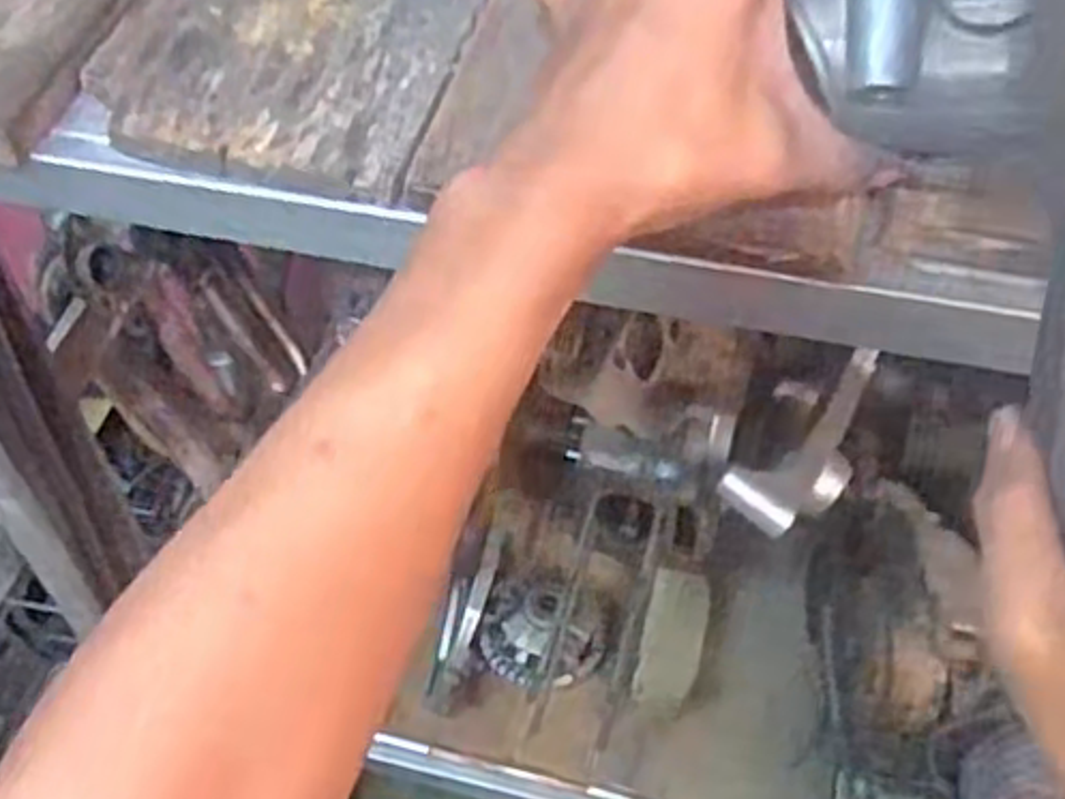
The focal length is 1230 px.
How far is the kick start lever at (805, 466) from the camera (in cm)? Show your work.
Edges: (719, 500), (879, 353)
Physical span ≈ 14.9 cm
Apparent span = √((879 − 719)² + (500 − 353)²) = 217 px
Depth = focal length × physical span ÷ apparent span = 1230 × 14.9 ÷ 217 = 84.5 cm
